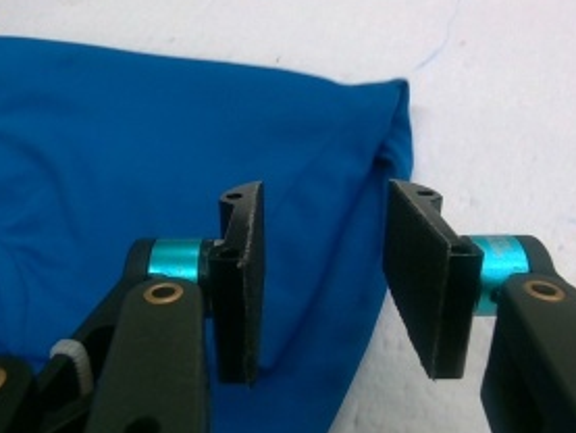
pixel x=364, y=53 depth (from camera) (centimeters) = 21.6
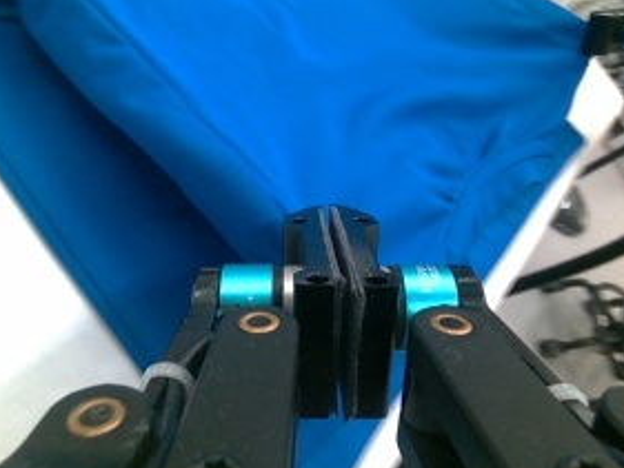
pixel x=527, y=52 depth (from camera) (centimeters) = 32.2
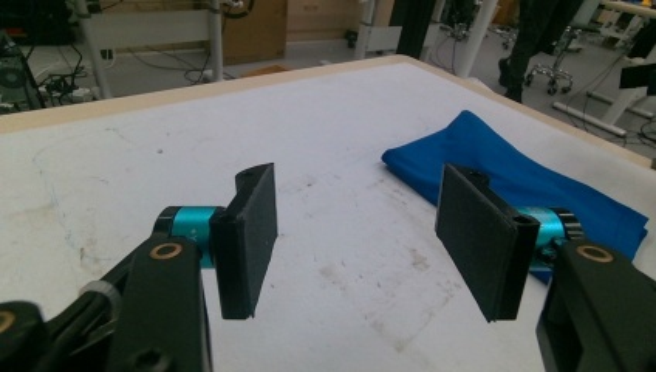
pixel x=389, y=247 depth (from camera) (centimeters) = 27.2
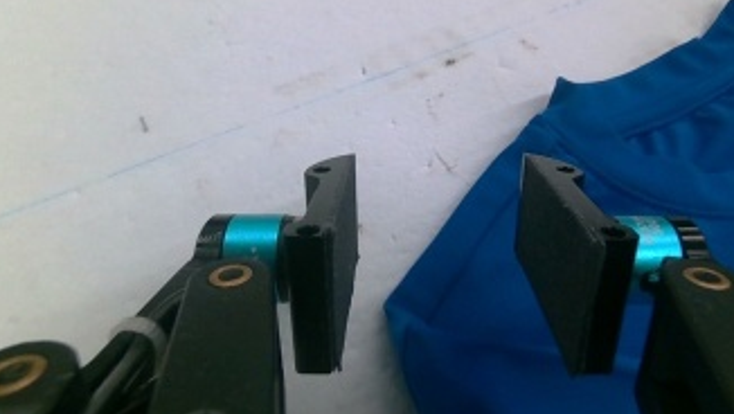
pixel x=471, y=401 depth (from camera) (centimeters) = 10.8
